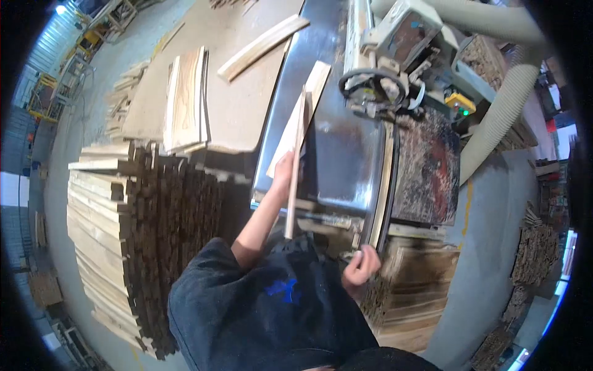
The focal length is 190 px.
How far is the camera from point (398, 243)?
37.03 inches

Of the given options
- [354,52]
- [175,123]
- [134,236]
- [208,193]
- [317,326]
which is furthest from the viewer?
[208,193]

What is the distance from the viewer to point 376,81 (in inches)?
17.41

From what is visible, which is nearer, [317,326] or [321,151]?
[317,326]

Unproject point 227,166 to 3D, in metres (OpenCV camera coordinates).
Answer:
(-0.501, -0.150, 1.395)

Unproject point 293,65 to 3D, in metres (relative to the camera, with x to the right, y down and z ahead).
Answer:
(0.004, -0.486, 0.655)

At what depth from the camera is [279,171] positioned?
0.51 metres

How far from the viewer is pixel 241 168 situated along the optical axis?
4.626 ft

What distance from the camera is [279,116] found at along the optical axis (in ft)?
2.11

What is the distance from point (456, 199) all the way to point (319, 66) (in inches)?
33.38

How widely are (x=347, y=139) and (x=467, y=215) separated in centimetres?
176.8

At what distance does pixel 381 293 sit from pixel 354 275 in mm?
799

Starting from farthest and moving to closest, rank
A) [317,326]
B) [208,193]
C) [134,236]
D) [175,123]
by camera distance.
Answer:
1. [208,193]
2. [175,123]
3. [134,236]
4. [317,326]

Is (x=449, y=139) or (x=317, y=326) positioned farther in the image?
(x=449, y=139)

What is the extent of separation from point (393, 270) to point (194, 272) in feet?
3.45

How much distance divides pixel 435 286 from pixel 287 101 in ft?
4.32

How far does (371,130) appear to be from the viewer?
2.105ft

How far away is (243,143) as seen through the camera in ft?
2.22

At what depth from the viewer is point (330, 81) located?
649mm

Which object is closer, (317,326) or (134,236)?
(317,326)

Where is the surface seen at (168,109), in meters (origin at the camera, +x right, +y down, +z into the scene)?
(-0.523, -0.322, 0.627)

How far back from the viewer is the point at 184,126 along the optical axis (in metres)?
0.62

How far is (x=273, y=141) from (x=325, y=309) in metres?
0.55
